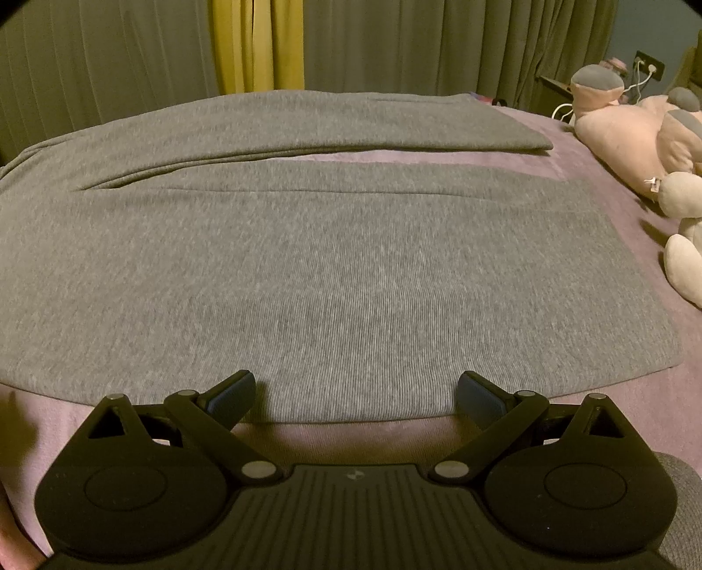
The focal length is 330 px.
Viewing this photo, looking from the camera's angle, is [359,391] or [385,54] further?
[385,54]

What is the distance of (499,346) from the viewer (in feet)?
0.527

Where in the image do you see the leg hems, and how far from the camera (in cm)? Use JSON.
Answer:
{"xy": [635, 307], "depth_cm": 17.3}

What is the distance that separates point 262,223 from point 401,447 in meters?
0.175

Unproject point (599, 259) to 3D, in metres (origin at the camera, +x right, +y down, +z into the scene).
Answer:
(0.193, -0.029, 0.203)

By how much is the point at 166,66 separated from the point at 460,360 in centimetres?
136.3

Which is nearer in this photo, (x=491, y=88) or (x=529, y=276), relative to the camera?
(x=529, y=276)

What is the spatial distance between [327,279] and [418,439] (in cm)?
10.3

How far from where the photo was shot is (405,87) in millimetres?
1129

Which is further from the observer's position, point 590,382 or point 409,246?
point 409,246

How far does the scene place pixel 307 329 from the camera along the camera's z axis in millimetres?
167

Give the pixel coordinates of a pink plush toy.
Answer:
[623,126]

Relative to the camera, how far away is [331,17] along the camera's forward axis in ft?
2.838

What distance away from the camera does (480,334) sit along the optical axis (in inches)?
6.51

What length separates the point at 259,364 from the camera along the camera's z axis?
155 mm

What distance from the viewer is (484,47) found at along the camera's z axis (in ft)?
3.213

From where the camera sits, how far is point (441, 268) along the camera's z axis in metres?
0.195

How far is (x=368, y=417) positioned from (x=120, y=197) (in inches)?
10.48

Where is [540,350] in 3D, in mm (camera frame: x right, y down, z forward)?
(103, 30, 158)
